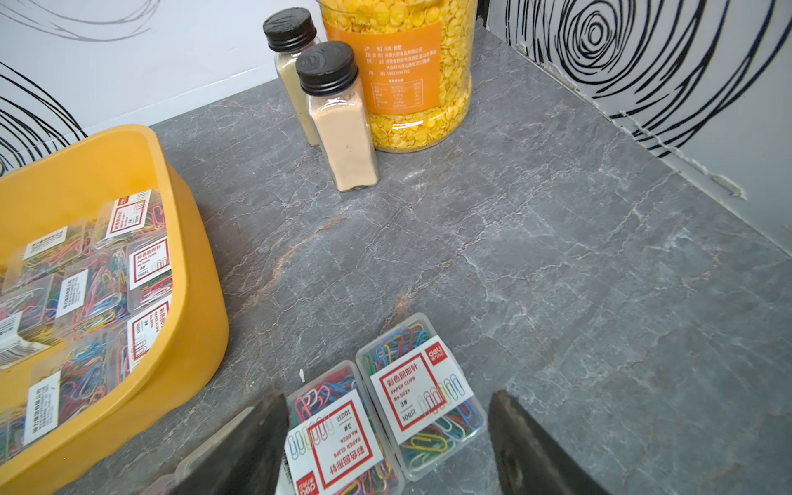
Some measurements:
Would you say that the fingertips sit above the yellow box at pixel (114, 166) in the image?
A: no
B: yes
A
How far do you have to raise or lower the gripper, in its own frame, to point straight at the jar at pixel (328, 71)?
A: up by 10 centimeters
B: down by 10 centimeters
A
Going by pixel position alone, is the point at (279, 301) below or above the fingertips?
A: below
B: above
B
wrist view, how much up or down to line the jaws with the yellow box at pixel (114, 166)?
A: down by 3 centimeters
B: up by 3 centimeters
B
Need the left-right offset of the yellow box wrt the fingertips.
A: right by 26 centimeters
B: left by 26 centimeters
B
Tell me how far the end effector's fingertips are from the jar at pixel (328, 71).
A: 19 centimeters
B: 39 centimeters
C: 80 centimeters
A
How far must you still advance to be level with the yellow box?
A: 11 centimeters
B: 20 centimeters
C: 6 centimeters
B
